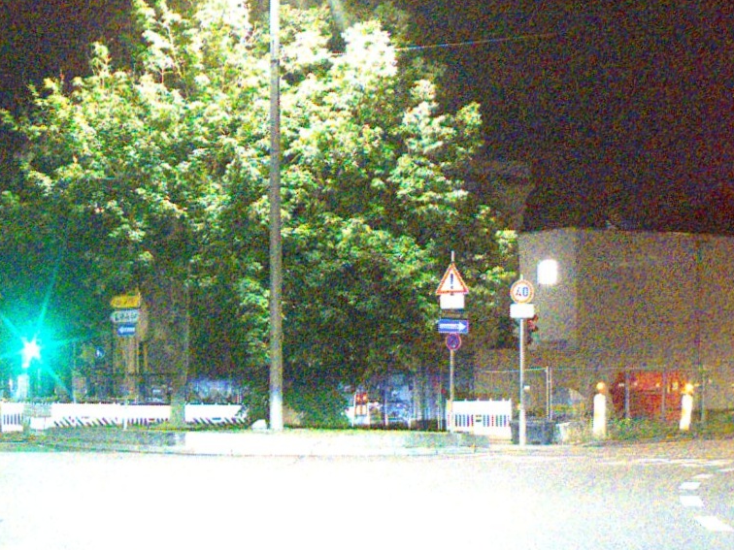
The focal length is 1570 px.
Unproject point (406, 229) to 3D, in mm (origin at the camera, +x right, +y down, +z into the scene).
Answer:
(1102, -1224, 45588)

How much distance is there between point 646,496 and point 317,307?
76.7 ft

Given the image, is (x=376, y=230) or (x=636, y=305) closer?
(x=376, y=230)

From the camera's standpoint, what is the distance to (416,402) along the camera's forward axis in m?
57.9

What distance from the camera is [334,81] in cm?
4492

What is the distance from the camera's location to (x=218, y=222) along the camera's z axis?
3806 centimetres

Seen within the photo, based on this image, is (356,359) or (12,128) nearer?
(12,128)

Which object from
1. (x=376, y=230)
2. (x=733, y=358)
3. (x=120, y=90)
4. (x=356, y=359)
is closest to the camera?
(x=120, y=90)

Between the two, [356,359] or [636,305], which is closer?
[356,359]

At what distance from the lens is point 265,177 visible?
41585mm

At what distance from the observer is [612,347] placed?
251 feet

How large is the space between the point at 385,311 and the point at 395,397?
46.4 feet

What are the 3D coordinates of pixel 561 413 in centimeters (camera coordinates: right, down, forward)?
(625, 432, 5187)

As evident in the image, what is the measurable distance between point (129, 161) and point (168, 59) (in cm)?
431

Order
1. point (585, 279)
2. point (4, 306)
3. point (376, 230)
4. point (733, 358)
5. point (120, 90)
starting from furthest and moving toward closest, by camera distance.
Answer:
1. point (733, 358)
2. point (585, 279)
3. point (4, 306)
4. point (376, 230)
5. point (120, 90)

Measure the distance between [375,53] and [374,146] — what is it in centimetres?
262

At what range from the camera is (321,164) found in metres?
48.5

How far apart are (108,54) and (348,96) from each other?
654cm

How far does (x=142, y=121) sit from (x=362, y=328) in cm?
921

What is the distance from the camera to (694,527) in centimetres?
1691

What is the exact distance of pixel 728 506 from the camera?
19.2m

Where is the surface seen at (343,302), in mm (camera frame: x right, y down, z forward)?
(-704, 755, 45477)

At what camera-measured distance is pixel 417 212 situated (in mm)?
43323
